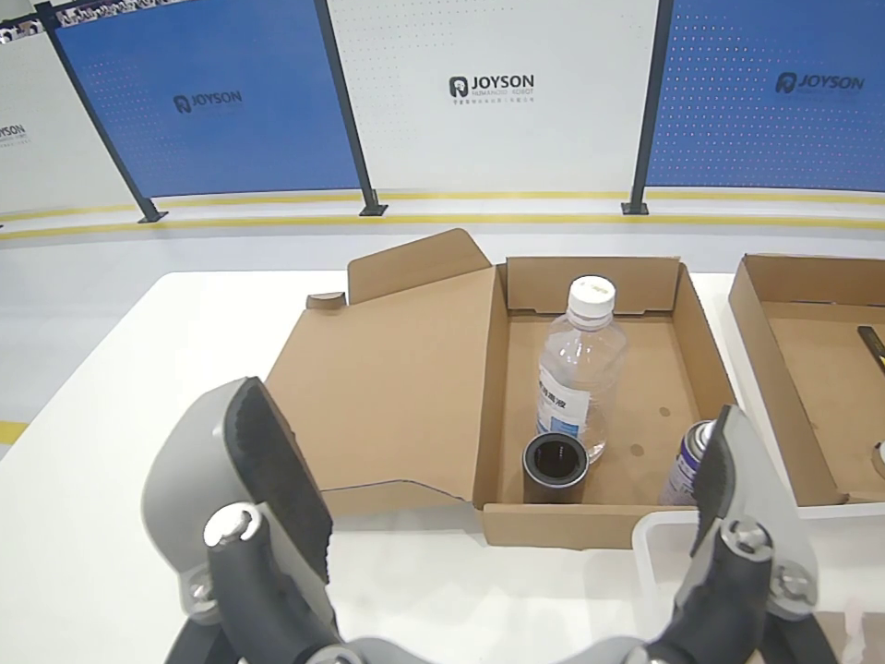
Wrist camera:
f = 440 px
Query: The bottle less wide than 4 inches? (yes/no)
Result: Yes
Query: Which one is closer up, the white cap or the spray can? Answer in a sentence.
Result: The white cap is in front.
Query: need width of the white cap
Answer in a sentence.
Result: My estimate is 1 inch.
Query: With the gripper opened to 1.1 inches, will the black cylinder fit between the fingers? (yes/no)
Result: No
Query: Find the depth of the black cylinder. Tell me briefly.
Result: Estimated at 14 inches.
